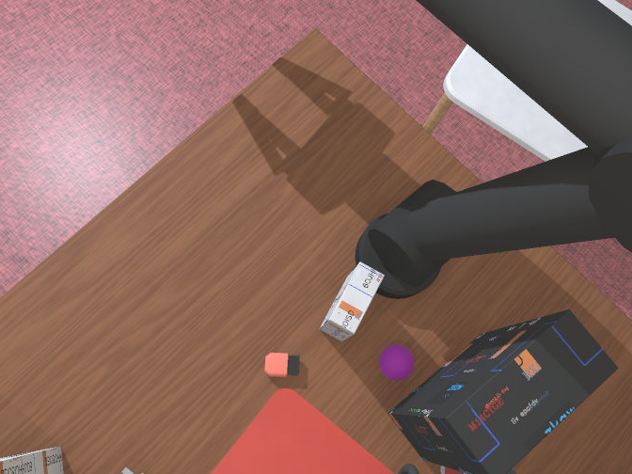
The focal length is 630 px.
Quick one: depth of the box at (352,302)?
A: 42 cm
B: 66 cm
B
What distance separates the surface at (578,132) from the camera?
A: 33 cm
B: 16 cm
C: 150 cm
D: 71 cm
A
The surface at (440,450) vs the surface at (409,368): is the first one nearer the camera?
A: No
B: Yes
B
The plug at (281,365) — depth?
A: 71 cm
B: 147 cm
A
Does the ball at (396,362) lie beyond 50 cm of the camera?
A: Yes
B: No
A
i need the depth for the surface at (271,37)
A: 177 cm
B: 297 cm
A
